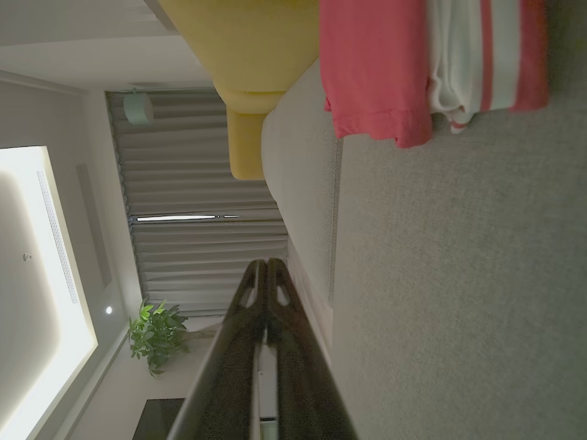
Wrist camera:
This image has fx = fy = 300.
Q: What's the front-to-back distance from the garment at (391, 68) to the potted plant at (156, 335), relative to the camera? Reply in plain English.
A: Estimated 2.9 m.
Q: What's the front-to-back distance from pixel (354, 203) to pixel (93, 406), relative to the camera? Reply in plain English.
A: Estimated 2.3 m.
Q: What's the front-to-back distance from pixel (420, 217) to pixel (187, 184), relative to the camera? Reply in plain English.
A: Estimated 3.4 m.
Q: What depth would a depth sensor at the camera report for pixel (46, 88)? Reply in plain English.
A: Maybe 2.5 m.
Q: dist the potted plant at (156, 335) to the garment at (391, 68)? Reply in plain English.
A: It's about 3.6 m.
